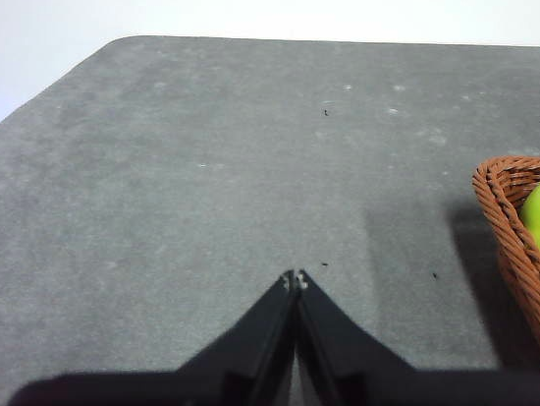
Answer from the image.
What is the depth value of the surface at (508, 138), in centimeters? 44.4 cm
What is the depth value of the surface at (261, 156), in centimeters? 41.9 cm
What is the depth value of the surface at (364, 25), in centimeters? 70.1 cm
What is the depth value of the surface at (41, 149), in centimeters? 43.5 cm
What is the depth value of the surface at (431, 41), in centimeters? 70.7 cm
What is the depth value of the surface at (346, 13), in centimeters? 69.3 cm
